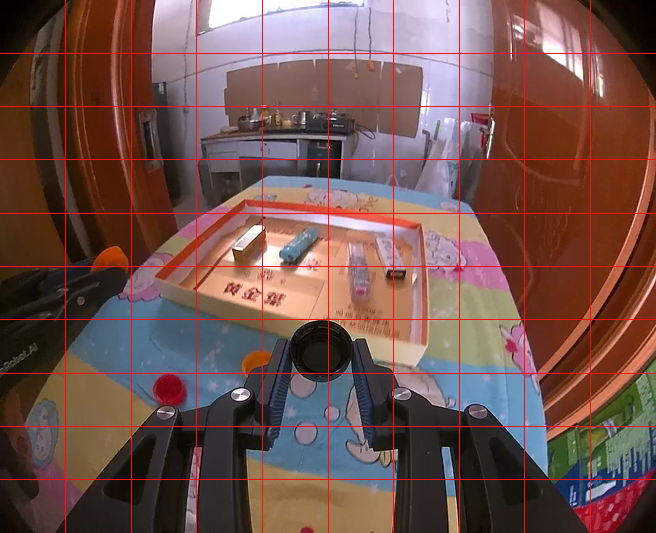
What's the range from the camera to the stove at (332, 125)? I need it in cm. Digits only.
148
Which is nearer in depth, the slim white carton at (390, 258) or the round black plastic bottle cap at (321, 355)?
round black plastic bottle cap
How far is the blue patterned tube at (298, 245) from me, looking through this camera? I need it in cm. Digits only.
33
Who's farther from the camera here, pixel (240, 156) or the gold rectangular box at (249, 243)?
pixel (240, 156)
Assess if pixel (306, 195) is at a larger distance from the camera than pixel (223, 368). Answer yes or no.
yes
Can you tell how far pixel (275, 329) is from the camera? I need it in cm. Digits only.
23
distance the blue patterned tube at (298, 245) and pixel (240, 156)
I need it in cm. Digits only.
179
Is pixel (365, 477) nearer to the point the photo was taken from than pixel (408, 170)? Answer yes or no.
yes
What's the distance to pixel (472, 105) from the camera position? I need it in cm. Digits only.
144
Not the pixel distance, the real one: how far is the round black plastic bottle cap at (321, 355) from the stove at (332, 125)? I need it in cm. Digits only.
174
